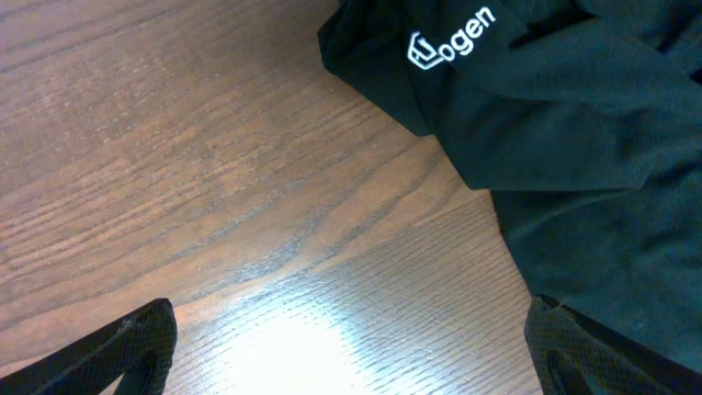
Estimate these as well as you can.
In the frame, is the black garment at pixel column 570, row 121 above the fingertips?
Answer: Yes
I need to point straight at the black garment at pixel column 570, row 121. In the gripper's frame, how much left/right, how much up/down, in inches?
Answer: Right: 5.1 in; up: 1.0 in
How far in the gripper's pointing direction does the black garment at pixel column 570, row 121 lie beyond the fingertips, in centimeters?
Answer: 13.6 cm
